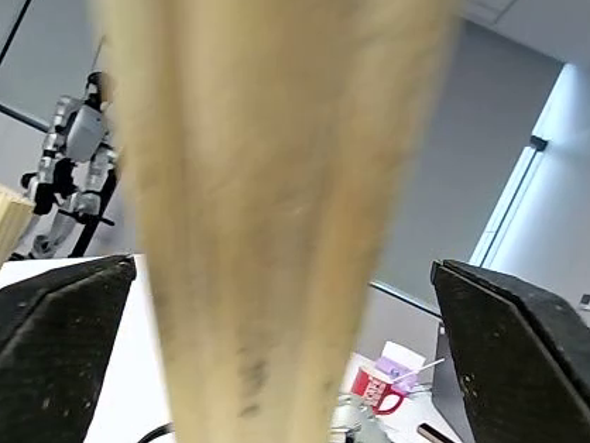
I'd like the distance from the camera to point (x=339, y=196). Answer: Roughly 76 mm
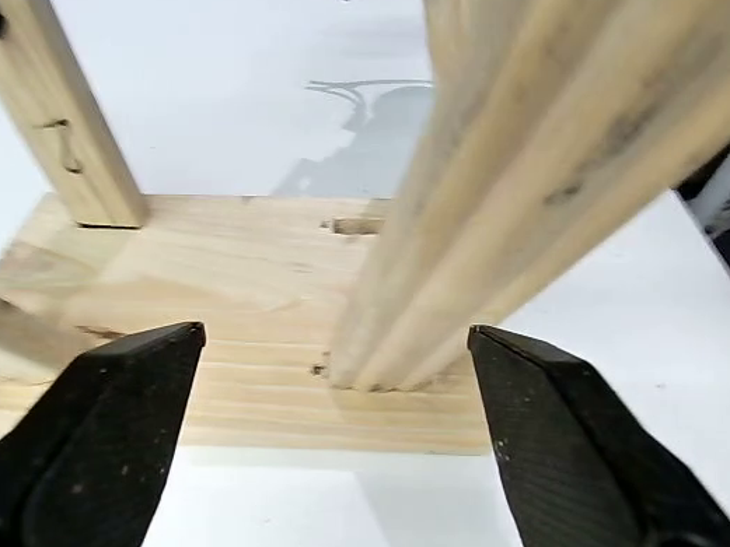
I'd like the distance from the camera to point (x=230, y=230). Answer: Roughly 227 mm
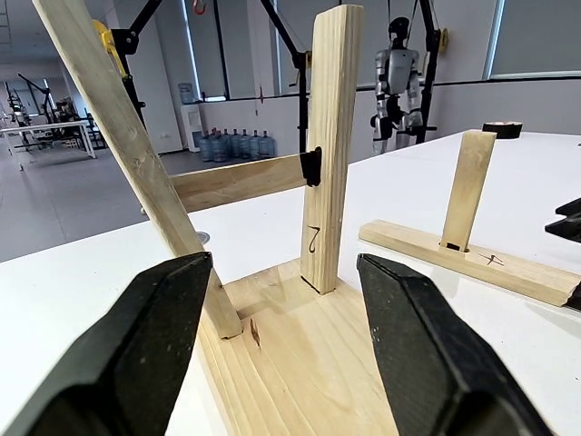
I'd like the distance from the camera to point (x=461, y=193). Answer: Roughly 286 mm
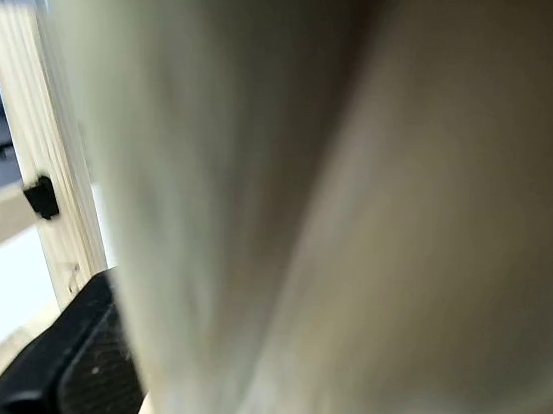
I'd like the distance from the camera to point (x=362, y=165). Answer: Roughly 50 mm
